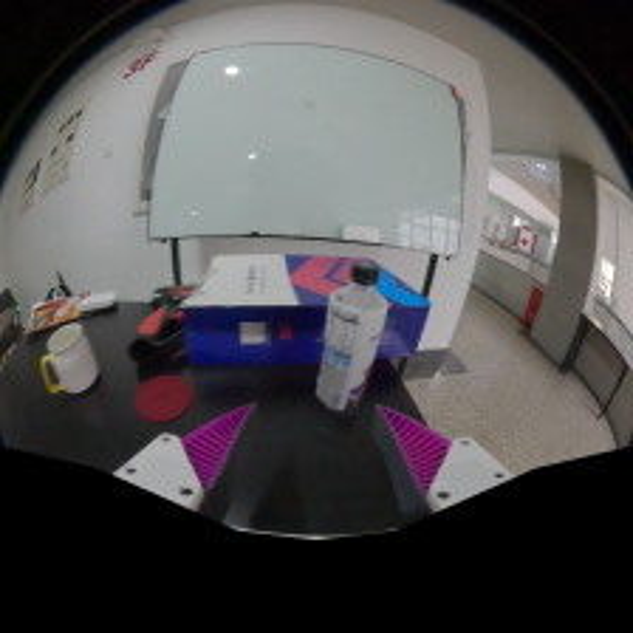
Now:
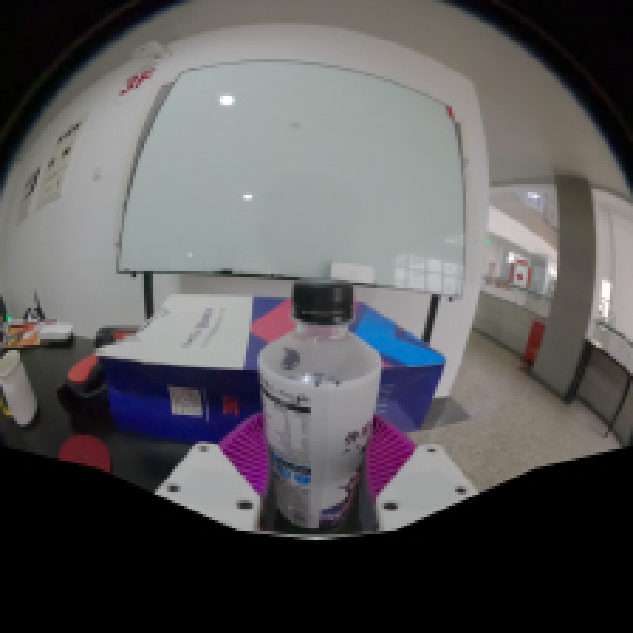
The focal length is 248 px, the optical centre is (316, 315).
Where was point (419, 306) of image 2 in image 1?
[419, 264]
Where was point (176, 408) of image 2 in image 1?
[244, 339]
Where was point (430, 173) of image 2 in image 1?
[432, 148]
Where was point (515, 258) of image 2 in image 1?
[521, 223]
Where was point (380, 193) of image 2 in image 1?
[386, 165]
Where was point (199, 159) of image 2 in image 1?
[221, 135]
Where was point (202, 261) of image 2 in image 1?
[230, 225]
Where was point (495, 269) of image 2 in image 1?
[501, 231]
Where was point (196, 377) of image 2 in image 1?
[264, 313]
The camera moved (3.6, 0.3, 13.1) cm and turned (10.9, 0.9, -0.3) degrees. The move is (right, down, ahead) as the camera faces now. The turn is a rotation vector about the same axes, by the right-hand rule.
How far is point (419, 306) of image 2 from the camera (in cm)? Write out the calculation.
Match in image 1: (419, 264)
Lens distortion: too large to triangulate
Depth ≈ 128.6 cm
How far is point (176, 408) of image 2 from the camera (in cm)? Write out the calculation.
Match in image 1: (244, 339)
Lens distortion: too large to triangulate
Depth ≈ 22.4 cm
